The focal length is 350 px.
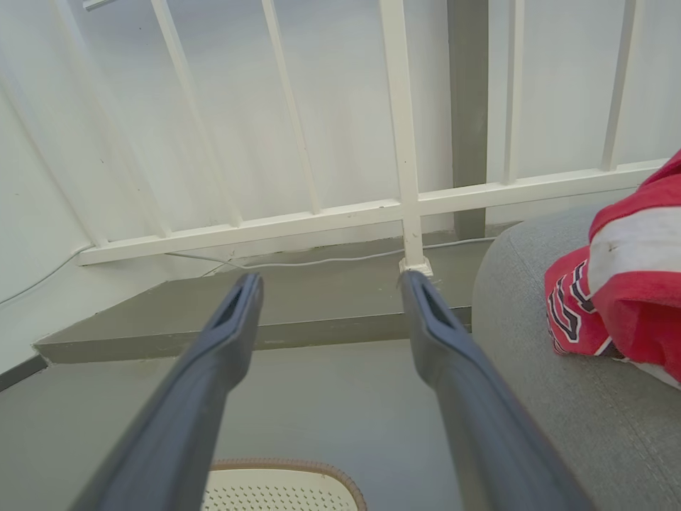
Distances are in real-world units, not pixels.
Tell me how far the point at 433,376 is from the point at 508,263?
0.393m

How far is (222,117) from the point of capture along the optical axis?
92.5cm

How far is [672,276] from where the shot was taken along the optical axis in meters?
0.177

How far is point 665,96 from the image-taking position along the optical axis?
851 millimetres

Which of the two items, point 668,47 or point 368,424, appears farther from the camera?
point 668,47

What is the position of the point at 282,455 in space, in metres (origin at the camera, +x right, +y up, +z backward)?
(-0.098, -0.341, -0.582)

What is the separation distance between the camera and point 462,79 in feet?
2.615

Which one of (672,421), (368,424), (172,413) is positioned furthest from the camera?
(368,424)

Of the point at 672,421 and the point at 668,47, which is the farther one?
the point at 668,47

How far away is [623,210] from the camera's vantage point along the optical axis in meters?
0.207

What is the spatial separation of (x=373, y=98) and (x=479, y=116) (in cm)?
26.1

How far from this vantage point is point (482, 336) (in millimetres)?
484

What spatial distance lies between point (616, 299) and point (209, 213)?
1.061 meters

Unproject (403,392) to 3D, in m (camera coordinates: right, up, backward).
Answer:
(0.117, -0.255, -0.652)

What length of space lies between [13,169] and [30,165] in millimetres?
36

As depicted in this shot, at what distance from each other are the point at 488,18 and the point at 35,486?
130.4 cm

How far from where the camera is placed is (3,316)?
798 millimetres

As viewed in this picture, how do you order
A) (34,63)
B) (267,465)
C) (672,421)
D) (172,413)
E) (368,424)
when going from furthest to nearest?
(34,63), (368,424), (267,465), (672,421), (172,413)

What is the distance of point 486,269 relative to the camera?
1.601 feet

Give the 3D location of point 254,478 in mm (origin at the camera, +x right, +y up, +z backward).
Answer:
(-112, -291, -442)

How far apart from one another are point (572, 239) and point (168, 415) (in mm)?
440

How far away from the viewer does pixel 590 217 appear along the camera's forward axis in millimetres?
415

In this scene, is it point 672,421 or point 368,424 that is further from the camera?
point 368,424
